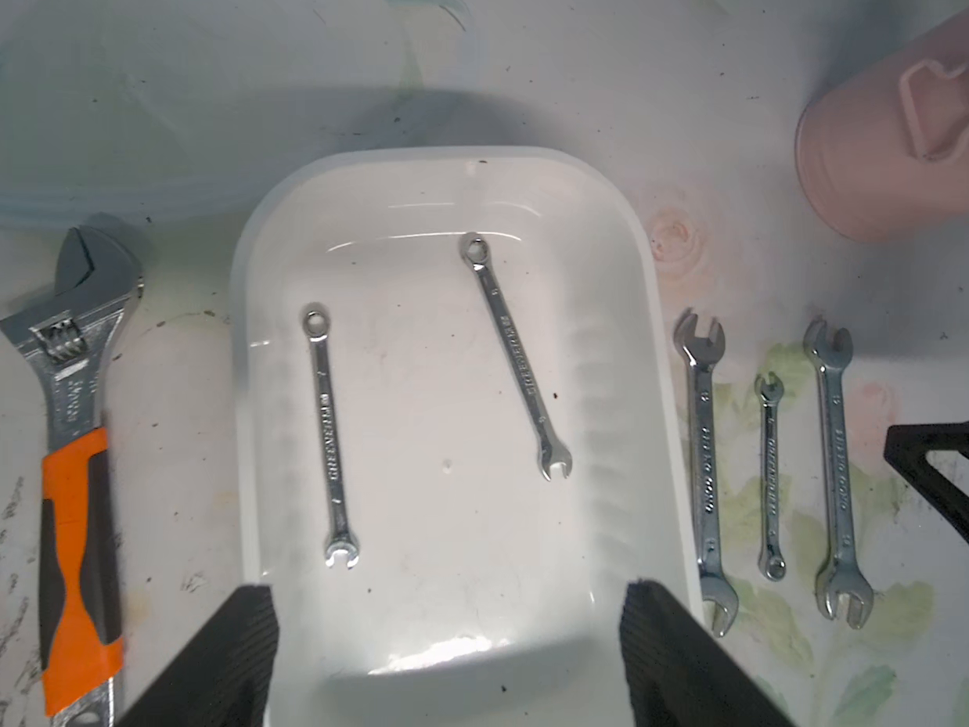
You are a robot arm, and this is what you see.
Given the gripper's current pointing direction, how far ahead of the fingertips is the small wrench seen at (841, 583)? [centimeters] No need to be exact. It's 12 cm.
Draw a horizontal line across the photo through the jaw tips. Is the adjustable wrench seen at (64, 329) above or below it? In the photo, the adjustable wrench seen at (64, 329) is above the jaw tips.
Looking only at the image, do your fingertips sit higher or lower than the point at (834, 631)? The fingertips are higher in the image.
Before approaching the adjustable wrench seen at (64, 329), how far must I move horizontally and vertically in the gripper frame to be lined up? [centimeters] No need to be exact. Shift 16 cm left and 3 cm down.
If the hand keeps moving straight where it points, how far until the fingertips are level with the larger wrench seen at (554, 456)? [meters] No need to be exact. 0.14 m along the approach axis.
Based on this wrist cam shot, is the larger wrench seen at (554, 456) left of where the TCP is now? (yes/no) No
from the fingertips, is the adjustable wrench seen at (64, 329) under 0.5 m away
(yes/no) Yes
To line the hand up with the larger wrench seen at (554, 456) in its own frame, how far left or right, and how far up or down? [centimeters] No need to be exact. You'd move 5 cm right and 10 cm down.
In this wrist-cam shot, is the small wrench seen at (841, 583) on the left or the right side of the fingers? Right, no doubt.
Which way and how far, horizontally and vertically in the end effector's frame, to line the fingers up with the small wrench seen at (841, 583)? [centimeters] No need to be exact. Move the gripper 21 cm right and 17 cm down.
